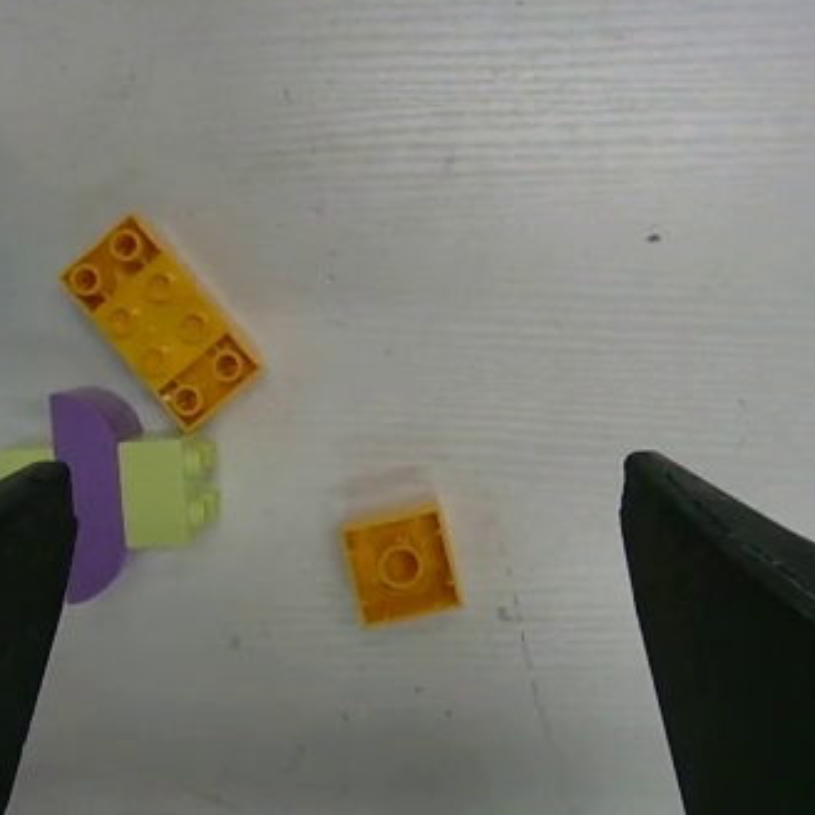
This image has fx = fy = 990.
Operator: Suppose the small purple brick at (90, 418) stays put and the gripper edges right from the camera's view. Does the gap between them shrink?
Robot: No
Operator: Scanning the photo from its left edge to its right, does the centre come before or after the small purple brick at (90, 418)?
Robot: After
